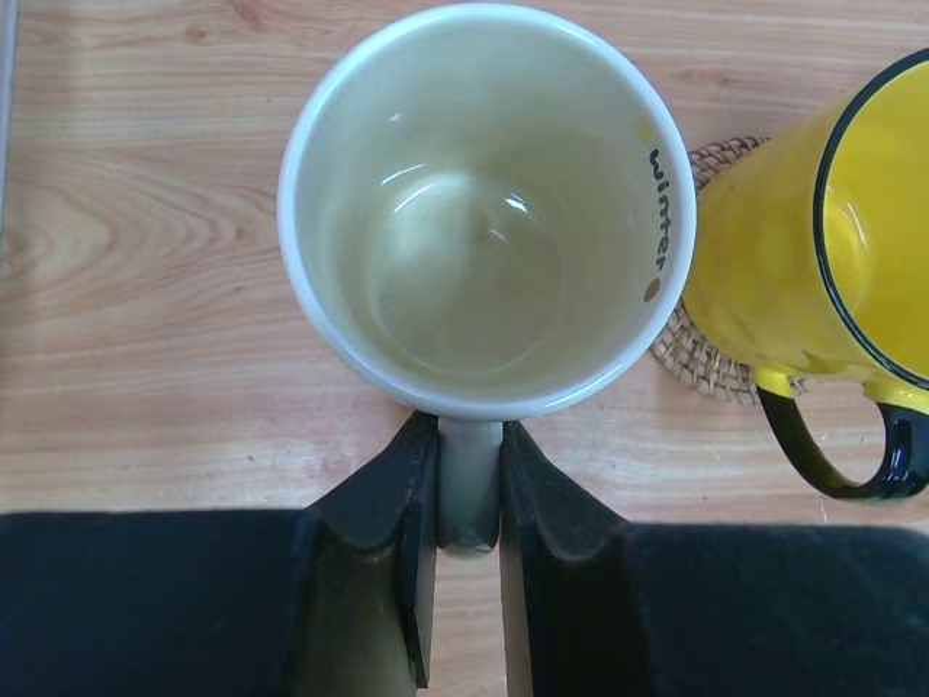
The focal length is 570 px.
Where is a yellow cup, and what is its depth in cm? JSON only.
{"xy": [807, 283], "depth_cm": 14.1}
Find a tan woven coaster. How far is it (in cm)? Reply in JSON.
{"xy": [682, 349], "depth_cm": 22.3}
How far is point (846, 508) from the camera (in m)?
0.24
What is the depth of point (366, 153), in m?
0.12
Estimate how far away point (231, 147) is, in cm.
20.7
